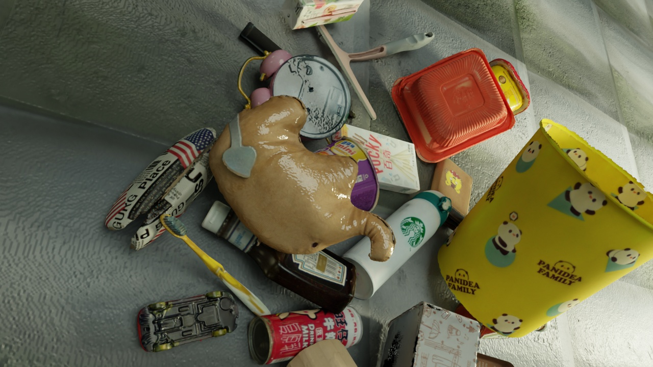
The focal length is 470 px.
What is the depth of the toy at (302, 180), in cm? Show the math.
Edges: (243, 109), (382, 262)
Actual size ~ 22.8 cm
Size in pixels = sqrt((382 - 243)**2 + (262 - 109)**2) = 207 px
Distance = focal length * actual size / size in pixels = 470 * 22.8 / 207 = 51.8 cm
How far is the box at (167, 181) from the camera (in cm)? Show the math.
Edges: (210, 127), (115, 230)
Actual size ~ 15.4 cm
Size in pixels = sqrt((210 - 115)**2 + (230 - 127)**2) = 140 px
Distance = focal length * actual size / size in pixels = 470 * 15.4 / 140 = 51.7 cm
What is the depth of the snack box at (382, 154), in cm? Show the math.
Edges: (331, 139), (417, 164)
Actual size ~ 14.1 cm
Size in pixels = sqrt((417 - 331)**2 + (164 - 139)**2) = 90 px
Distance = focal length * actual size / size in pixels = 470 * 14.1 / 90 = 73.6 cm
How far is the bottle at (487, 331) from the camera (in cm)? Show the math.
Edges: (454, 310), (544, 330)
Actual size ~ 15.3 cm
Size in pixels = sqrt((544 - 454)**2 + (330 - 310)**2) = 92 px
Distance = focal length * actual size / size in pixels = 470 * 15.3 / 92 = 78.2 cm
